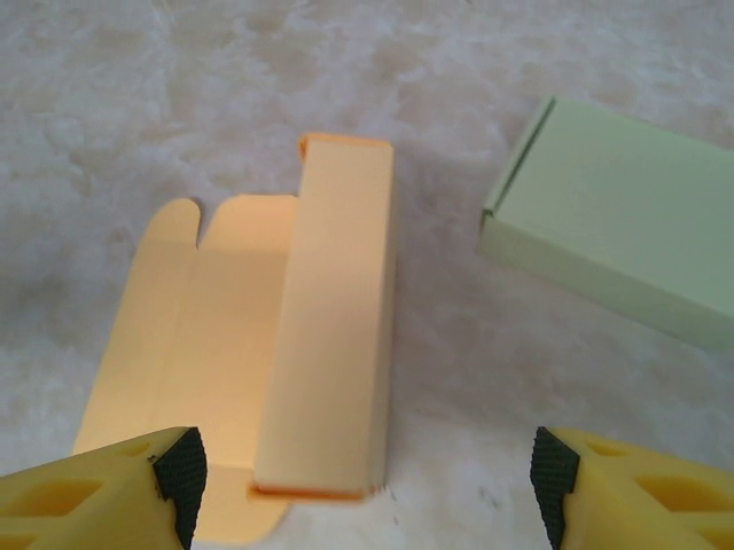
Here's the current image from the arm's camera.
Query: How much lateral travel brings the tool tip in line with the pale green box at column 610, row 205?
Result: From here, 13.8 cm to the right.
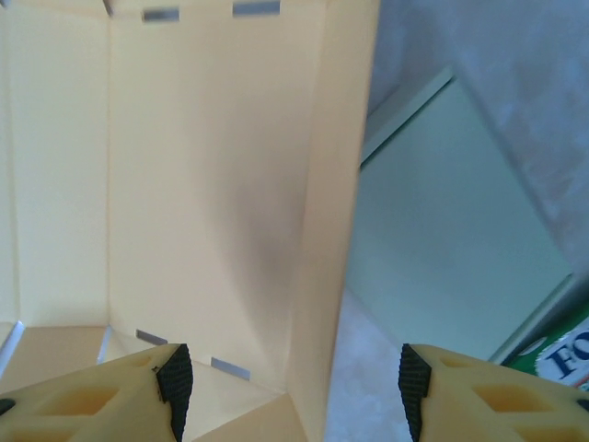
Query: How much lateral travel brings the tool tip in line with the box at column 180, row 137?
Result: From here, 5.4 cm to the left.
